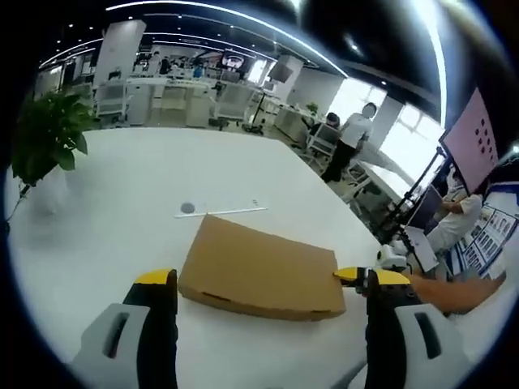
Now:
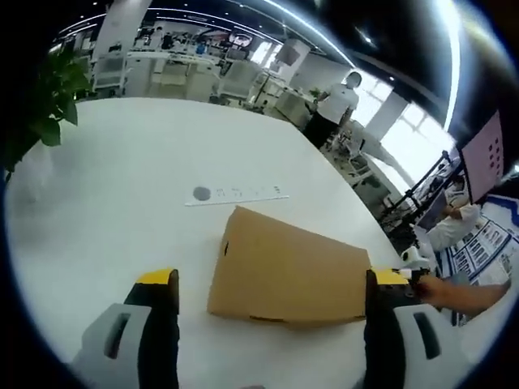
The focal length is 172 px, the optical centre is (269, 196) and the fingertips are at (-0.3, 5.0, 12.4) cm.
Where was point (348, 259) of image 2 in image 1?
[314, 259]
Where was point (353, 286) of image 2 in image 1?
[322, 282]
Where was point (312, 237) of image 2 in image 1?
[277, 240]
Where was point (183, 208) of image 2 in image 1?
[172, 220]
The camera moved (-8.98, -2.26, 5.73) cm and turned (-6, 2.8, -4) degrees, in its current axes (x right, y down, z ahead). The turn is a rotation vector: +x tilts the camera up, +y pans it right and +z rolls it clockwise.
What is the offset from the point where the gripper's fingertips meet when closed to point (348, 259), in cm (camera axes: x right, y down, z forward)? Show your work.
Match in image 1: (314, 259)
Lens distortion: too large to triangulate
Estimated depth ≈ 27.9 cm
Right of the camera ≈ 14.7 cm
Down from the camera ≈ 11.8 cm
From the fingertips = (right, down, depth) - fingertips = (14.7, 11.8, 27.9) - (-0.3, 5.0, 12.4) = (15.0, 6.8, 15.5) cm
Would closing now pinch that exact spot? no
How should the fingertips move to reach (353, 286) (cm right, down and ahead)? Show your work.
Match in image 1: (322, 282)
Lens distortion: too large to triangulate
Estimated depth ≈ 23.8 cm
Right of the camera ≈ 14.3 cm
Down from the camera ≈ 15.4 cm
From the fingertips = (right, down, depth) - fingertips = (14.3, 15.4, 23.8) - (-0.3, 5.0, 12.4) = (14.6, 10.4, 11.4) cm
Would closing now pinch that exact spot? no
